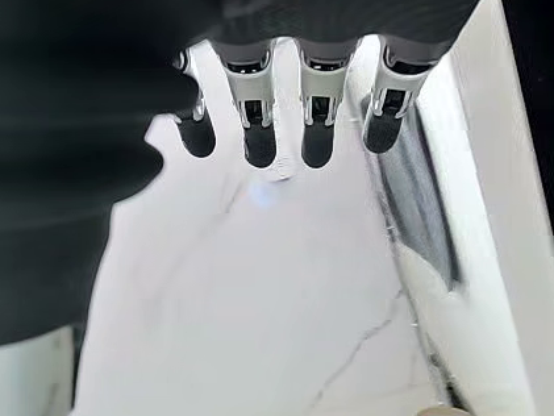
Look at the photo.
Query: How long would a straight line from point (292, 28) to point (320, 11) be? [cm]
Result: 0.9 cm
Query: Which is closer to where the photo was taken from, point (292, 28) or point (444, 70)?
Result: point (292, 28)
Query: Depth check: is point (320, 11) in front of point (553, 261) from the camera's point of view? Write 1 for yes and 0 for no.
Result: 1
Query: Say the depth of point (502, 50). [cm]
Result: 28.2 cm
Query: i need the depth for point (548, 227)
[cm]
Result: 30.3 cm
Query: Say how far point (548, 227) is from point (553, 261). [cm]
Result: 2.7 cm
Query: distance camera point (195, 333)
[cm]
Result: 94.1 cm
